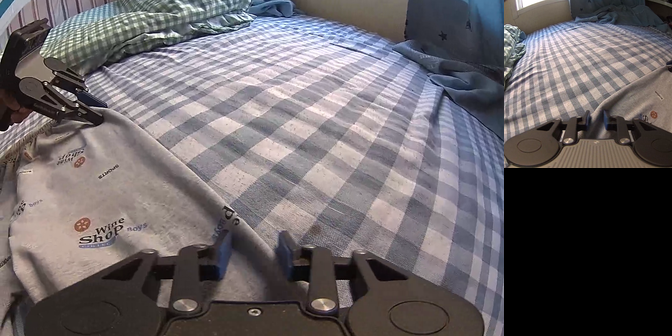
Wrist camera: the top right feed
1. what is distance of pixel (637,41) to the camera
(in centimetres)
approx. 37.5 centimetres
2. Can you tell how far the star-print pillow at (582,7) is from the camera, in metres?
approx. 0.754 metres
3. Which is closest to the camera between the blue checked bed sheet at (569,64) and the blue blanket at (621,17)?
the blue checked bed sheet
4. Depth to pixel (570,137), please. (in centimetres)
approx. 6.1 centimetres
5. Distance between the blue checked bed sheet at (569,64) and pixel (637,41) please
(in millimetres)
approx. 336 millimetres
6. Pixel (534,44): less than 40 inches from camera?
yes
